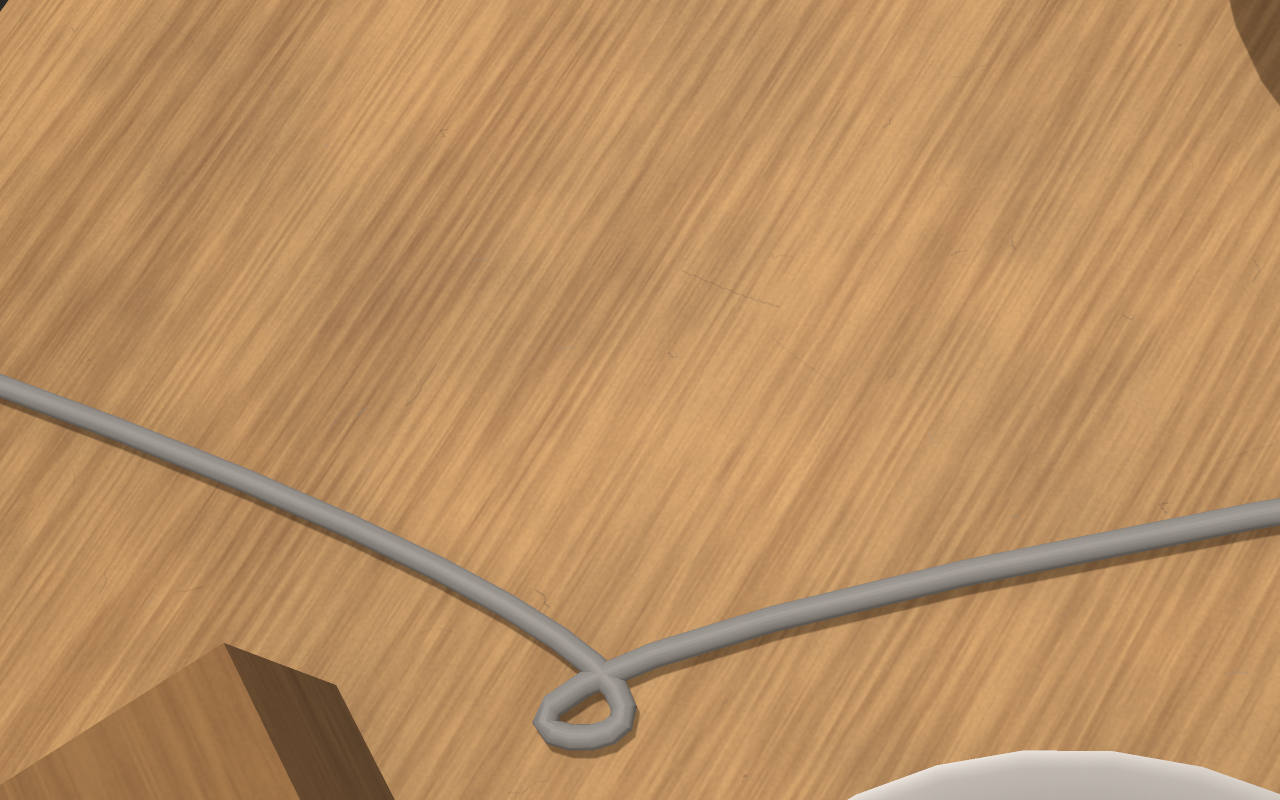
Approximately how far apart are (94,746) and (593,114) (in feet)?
0.530

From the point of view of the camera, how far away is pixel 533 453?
1.065ft

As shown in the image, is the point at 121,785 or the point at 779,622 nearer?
the point at 121,785

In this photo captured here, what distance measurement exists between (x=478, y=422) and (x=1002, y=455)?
104 mm

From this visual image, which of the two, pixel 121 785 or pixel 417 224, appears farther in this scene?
pixel 417 224

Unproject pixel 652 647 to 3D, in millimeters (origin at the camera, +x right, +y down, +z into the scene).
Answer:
(2, 46, 303)

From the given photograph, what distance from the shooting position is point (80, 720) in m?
0.326

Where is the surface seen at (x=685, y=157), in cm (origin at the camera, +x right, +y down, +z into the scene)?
(0.9, -5.0, 33.8)

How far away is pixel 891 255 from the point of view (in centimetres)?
32.3

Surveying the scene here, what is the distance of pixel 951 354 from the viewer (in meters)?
0.314

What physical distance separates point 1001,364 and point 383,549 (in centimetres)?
12.5

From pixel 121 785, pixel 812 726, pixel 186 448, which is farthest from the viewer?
pixel 186 448

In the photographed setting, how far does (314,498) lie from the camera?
0.327 metres

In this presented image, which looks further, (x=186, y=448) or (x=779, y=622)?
(x=186, y=448)

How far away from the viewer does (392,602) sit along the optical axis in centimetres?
32.1

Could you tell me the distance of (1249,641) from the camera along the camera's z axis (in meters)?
0.287

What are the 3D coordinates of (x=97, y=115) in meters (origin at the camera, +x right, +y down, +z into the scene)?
(-0.123, -0.065, 0.370)

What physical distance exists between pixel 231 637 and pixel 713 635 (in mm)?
98

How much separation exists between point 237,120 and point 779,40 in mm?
121

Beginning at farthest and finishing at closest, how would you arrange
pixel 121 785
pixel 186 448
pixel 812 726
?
pixel 186 448
pixel 812 726
pixel 121 785

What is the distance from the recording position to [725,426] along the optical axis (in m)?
0.319

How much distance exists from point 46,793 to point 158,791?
20 millimetres

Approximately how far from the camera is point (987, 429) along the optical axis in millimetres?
308
